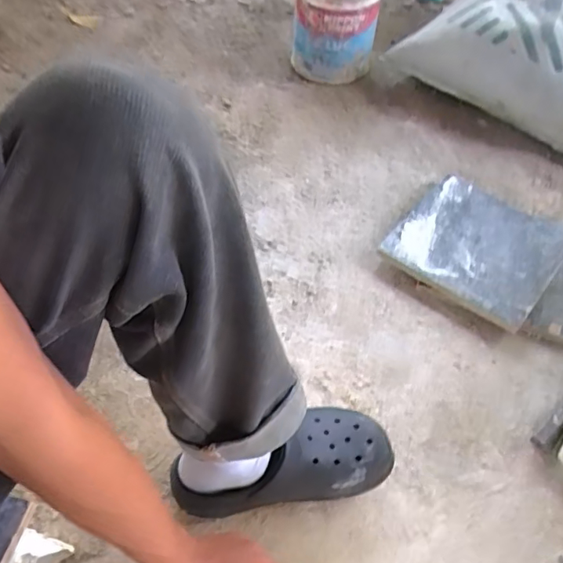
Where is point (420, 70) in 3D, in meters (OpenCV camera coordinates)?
(0.296, -0.448, 1.178)

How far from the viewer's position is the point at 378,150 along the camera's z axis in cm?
109.5

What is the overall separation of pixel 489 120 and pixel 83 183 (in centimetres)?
106.4

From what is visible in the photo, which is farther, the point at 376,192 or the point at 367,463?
the point at 376,192

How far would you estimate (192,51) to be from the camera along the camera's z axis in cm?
123.9

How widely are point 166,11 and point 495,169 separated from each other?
0.875 metres

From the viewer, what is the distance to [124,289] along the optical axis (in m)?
0.318

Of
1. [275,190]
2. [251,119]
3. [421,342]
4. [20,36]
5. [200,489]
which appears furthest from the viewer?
[20,36]

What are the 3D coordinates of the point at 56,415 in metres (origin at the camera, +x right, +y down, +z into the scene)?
(-0.128, 0.077, 0.289)

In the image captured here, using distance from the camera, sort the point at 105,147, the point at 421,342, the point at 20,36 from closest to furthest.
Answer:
the point at 105,147 < the point at 421,342 < the point at 20,36

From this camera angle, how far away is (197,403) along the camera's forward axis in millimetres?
447

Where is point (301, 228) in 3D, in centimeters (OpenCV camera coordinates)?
(3.4, -9.2, 94.2)

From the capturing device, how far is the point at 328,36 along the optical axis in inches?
45.10

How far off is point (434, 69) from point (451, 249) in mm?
466

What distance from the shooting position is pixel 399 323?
844mm

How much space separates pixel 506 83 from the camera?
1.097 meters

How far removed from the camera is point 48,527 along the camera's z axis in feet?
2.050

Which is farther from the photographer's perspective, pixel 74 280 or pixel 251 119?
pixel 251 119

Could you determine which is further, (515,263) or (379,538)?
(515,263)

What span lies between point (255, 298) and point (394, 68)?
0.970 m

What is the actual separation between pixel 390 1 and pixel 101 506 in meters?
1.468

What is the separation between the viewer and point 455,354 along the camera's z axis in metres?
0.807

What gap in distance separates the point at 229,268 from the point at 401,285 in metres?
0.560
